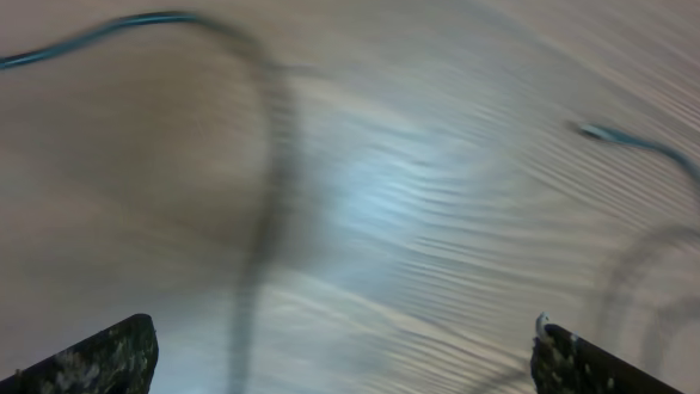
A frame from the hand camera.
Pixel (155, 165) has a depth from the camera of 9.0 in.
The distance from the camera to pixel (97, 159) is 8.8 in.
The z-distance from the camera to pixel (618, 305) is 11.9 in.
In the real scene, pixel (97, 159) and pixel (155, 165) are separated by 1.3 in, point to point.
Measured from the camera, pixel (343, 161) is 9.9 in away.
The distance between the lens and pixel (403, 22) is 9.8 in.
Pixel (441, 274) is at a depth of 10.6 in.
